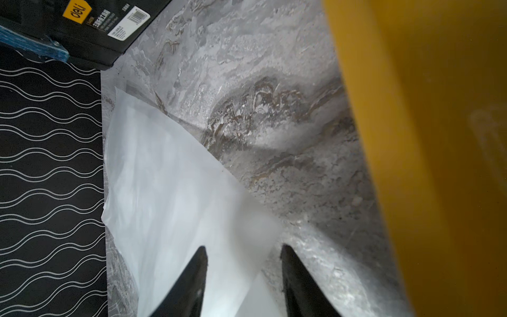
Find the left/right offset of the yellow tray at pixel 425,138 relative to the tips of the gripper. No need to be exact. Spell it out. Three inches to the right.
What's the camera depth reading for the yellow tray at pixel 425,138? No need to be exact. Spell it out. Three inches.
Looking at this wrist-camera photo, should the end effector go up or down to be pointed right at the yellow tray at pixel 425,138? Up.
